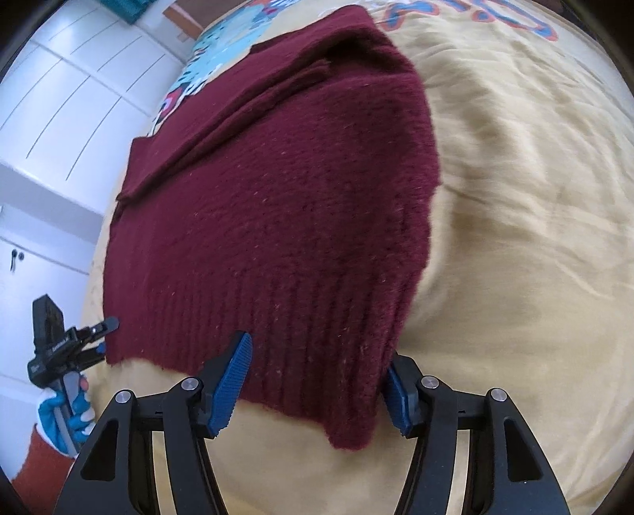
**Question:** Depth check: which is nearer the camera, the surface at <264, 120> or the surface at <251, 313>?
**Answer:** surface at <251, 313>

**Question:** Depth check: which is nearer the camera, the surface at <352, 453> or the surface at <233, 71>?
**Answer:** surface at <352, 453>

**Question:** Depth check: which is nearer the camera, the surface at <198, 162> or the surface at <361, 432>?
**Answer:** surface at <361, 432>

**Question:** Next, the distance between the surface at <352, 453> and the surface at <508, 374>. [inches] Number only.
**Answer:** 3.1

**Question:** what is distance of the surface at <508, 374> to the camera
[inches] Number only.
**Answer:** 2.7

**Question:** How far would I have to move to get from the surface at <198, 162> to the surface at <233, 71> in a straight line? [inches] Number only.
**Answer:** 5.7

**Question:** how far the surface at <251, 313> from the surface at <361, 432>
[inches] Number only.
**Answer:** 3.3

